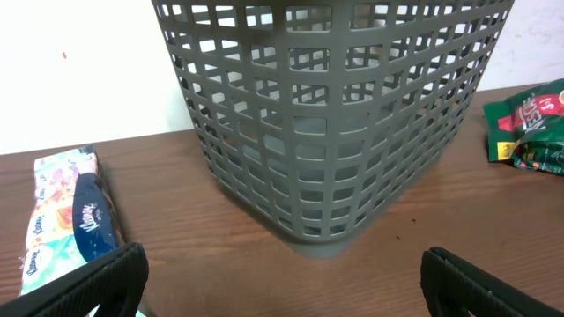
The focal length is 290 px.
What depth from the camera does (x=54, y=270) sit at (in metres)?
0.237

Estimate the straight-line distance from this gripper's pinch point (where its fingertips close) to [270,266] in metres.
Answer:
0.221

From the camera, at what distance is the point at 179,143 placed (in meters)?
0.555

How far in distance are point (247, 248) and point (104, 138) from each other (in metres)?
0.434

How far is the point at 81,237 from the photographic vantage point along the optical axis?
264 mm

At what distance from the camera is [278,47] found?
0.589 ft

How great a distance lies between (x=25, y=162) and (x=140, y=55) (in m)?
0.287

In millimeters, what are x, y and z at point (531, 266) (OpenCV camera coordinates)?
(251, 109, 287)

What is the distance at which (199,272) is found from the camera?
0.297m

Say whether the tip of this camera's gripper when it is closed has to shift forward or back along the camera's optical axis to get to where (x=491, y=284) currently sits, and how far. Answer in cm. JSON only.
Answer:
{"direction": "back", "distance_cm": 2.8}

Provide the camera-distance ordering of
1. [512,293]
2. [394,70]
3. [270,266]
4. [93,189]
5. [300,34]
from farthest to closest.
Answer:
1. [93,189]
2. [270,266]
3. [394,70]
4. [300,34]
5. [512,293]

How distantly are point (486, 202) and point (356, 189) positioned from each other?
0.764 ft

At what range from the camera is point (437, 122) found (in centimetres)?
32.7

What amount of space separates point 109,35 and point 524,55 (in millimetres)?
954

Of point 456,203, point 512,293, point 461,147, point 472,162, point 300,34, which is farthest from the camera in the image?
point 461,147

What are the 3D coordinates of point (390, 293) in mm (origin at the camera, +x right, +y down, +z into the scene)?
(100, 127, 268)

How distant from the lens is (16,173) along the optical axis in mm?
482

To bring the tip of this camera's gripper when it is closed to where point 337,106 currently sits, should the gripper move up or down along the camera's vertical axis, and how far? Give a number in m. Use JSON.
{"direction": "up", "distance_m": 0.070}

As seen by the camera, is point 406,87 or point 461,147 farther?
point 461,147

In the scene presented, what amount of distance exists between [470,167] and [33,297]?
0.517 metres

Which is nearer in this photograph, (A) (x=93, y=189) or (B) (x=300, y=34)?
(B) (x=300, y=34)

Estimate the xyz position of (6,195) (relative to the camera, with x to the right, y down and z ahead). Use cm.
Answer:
(-42.1, 5.5, 43.0)

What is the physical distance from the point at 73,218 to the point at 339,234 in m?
0.269

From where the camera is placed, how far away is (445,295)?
3.23 inches

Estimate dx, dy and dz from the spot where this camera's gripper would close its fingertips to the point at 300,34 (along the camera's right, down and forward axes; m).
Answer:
(0.011, -0.108, 0.076)

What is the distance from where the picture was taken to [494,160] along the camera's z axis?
1.461 feet

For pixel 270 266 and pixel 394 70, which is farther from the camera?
pixel 270 266
